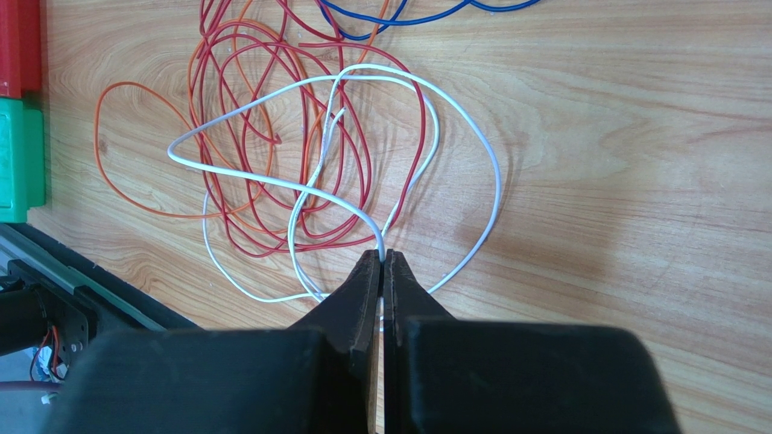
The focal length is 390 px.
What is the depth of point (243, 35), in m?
0.23
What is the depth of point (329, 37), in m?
0.21
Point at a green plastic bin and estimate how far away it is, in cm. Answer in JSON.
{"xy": [22, 163], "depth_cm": 38.0}
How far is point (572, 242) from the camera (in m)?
0.16
